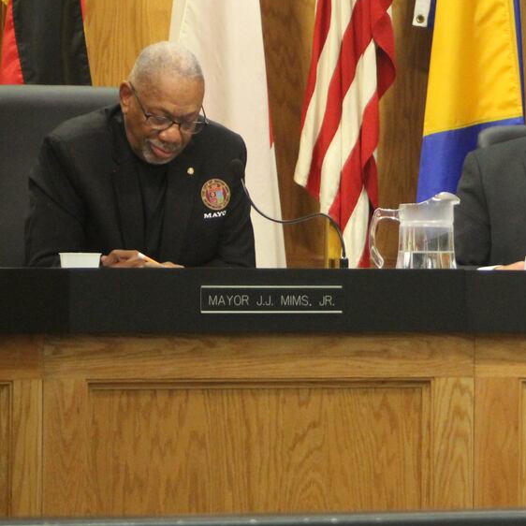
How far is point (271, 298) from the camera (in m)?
6.173
